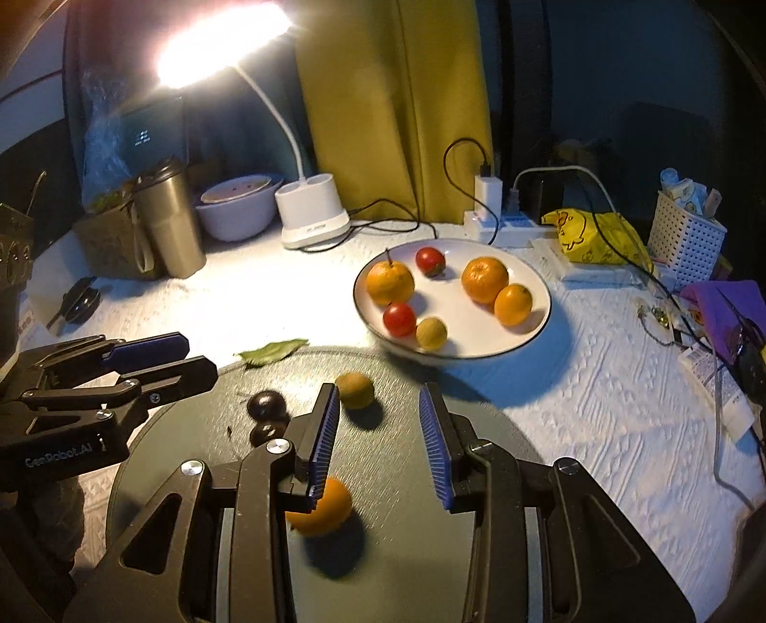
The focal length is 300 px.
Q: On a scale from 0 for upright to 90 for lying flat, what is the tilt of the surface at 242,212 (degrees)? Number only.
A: 25
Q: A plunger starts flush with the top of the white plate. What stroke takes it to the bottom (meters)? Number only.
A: 0.024
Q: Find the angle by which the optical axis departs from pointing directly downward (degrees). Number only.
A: 51
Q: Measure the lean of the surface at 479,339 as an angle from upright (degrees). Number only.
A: 90
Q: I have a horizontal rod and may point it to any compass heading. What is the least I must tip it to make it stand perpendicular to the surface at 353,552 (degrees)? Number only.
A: 89
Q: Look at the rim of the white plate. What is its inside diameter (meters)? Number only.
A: 0.170
